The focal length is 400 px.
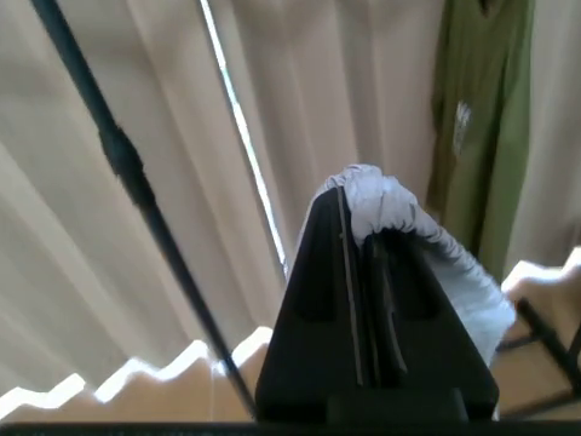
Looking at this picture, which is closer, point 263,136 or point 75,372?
point 263,136

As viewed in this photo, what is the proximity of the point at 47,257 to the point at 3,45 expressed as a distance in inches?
15.00

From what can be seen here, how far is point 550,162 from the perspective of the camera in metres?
0.774

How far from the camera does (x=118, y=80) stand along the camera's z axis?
23.53 inches

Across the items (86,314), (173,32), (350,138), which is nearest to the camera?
(173,32)

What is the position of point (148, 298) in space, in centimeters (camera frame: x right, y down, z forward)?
(-30.3, 17.2, 86.8)

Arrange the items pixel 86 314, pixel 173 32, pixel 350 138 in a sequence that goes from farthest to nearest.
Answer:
pixel 86 314
pixel 350 138
pixel 173 32

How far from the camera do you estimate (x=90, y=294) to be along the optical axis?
842mm

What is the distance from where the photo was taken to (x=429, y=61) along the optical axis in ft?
2.050

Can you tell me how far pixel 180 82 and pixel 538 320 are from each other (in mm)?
983

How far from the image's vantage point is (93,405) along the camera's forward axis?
106.5 centimetres

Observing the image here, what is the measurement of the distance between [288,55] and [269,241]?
372 millimetres

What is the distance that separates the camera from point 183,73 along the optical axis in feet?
1.948

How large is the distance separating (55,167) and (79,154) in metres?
0.050

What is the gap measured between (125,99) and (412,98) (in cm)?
46.1

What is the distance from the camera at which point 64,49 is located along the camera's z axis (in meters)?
0.363

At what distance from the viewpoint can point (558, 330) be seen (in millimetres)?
954

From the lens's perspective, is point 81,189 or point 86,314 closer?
point 81,189

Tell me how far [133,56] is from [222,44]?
0.412 feet

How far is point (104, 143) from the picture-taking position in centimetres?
41.6

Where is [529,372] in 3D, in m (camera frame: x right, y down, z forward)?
(0.565, 0.366, 0.886)

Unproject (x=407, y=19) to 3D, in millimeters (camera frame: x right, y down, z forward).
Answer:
(177, -301, 583)

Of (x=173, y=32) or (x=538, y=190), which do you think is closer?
(x=173, y=32)
